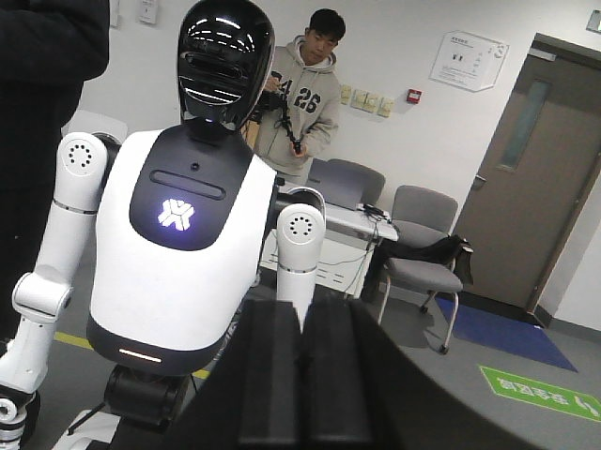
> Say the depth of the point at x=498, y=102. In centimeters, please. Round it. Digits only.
344
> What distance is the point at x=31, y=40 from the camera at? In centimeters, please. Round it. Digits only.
89
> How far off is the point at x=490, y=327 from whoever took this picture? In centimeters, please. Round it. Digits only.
353
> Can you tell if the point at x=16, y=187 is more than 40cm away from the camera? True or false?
True.
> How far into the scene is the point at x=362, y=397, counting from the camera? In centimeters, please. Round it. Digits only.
8
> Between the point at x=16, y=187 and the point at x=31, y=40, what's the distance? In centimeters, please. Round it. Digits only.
33
